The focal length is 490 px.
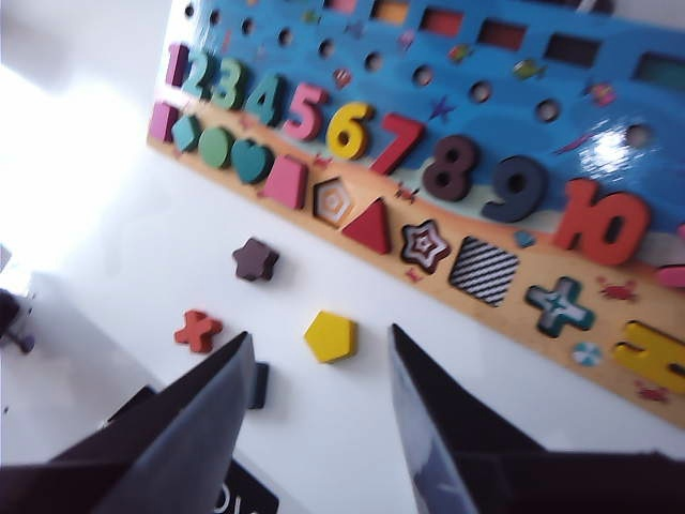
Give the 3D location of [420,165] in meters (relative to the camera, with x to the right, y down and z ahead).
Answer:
(0.043, -0.054, 0.294)

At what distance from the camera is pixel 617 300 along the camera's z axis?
0.241 m

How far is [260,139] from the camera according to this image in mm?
365

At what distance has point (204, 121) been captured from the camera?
0.398 meters

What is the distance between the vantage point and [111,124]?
0.483 m

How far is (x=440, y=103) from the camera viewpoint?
11.26 inches

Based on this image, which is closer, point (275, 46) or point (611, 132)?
point (611, 132)

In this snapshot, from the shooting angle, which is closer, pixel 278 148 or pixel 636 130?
pixel 636 130

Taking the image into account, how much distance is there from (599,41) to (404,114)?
0.109 m

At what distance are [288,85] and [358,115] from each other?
0.073m

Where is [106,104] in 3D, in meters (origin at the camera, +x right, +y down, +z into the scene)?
(-0.245, -0.153, 0.495)

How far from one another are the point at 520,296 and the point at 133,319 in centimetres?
31.0

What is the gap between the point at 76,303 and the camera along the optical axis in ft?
1.434

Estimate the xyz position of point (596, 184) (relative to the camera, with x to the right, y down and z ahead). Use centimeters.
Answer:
(12.3, -3.5, 24.2)

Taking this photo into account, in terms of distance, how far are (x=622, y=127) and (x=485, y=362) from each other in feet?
0.486

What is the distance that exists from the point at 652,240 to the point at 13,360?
0.512m

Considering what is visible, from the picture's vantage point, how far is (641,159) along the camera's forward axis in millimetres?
233

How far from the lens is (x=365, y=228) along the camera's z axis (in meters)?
0.313

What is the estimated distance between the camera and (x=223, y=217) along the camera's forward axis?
40.1 cm

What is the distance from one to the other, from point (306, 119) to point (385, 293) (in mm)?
130

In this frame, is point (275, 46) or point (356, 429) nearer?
point (356, 429)

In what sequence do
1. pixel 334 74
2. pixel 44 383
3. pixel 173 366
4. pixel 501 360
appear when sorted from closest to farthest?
pixel 501 360, pixel 334 74, pixel 173 366, pixel 44 383

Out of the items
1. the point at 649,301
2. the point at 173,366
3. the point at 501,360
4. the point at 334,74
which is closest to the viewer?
the point at 649,301
